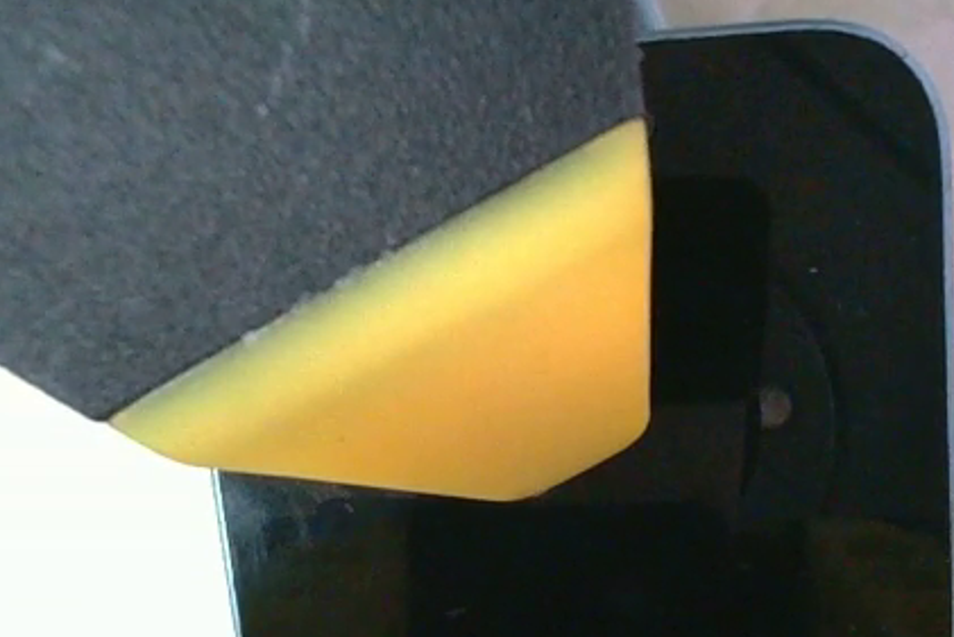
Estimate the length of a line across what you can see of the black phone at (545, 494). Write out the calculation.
Real size ≈ 6.9 cm
Edge pixels: (221, 503), (950, 485)
Apparent size = √((950 - 221)² + (503 - 485)²) = 729 px
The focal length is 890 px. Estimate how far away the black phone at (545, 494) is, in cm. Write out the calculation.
Distance = focal length · real size / apparent size = 890 · 6.9 / 729 = 8.4 cm
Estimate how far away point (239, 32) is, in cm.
3.7
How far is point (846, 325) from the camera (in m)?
0.080
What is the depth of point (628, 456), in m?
0.082
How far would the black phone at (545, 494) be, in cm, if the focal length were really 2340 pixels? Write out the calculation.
Distance = focal length · real size / apparent size = 2340 · 6.9 / 729 = 22.1 cm
